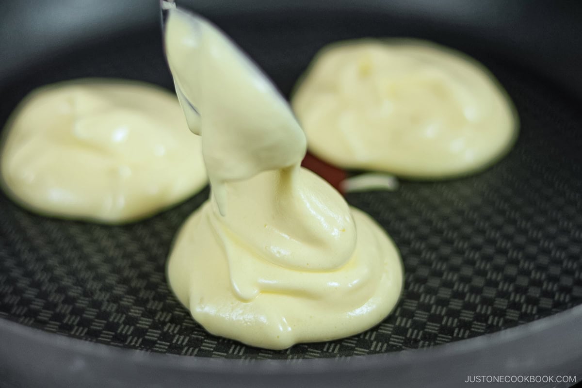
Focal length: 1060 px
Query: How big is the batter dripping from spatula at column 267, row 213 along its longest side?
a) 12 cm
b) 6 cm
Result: a) 12 cm
